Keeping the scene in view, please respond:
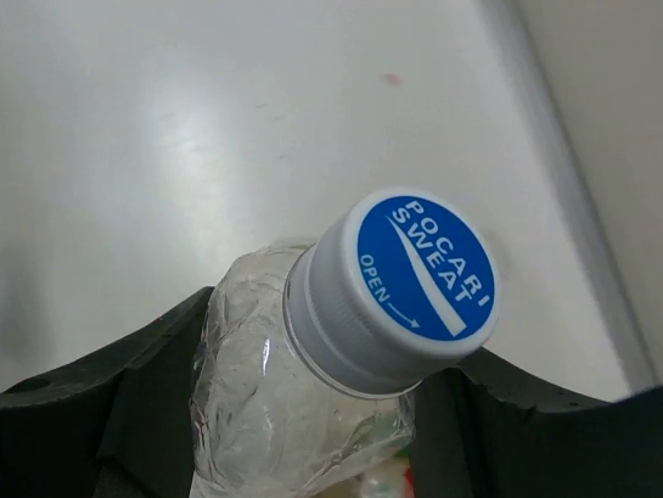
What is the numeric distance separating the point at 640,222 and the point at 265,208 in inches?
17.18

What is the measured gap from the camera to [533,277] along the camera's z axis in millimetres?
566

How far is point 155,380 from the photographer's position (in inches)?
3.55

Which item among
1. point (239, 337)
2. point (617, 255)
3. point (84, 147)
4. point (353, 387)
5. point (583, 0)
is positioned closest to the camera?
point (353, 387)

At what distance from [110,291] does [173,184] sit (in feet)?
0.416

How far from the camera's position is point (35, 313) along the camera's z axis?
1.509 ft

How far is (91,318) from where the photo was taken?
18.46 inches

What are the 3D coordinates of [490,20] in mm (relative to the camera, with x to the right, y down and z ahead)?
(205, -294, 605)

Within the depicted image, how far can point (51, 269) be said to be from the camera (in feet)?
1.535

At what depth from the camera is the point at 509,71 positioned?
1.968ft

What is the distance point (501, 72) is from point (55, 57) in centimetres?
52.0

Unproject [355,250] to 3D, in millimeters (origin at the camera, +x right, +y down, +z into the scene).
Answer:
(4, 0, 82)

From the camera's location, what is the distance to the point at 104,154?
1.616 ft

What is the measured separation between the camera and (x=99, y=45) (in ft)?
1.663

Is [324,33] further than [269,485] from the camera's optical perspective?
Yes

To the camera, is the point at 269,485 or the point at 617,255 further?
the point at 617,255

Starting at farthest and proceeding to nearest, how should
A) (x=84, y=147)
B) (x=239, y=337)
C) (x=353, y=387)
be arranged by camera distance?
(x=84, y=147) → (x=239, y=337) → (x=353, y=387)

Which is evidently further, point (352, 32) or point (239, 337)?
point (352, 32)

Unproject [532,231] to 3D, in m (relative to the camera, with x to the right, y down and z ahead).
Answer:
(0.241, -0.021, 0.574)

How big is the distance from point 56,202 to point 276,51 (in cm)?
29.0

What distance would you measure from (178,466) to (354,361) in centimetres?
5.0

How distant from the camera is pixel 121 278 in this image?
0.479 metres

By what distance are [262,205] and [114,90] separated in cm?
20.0
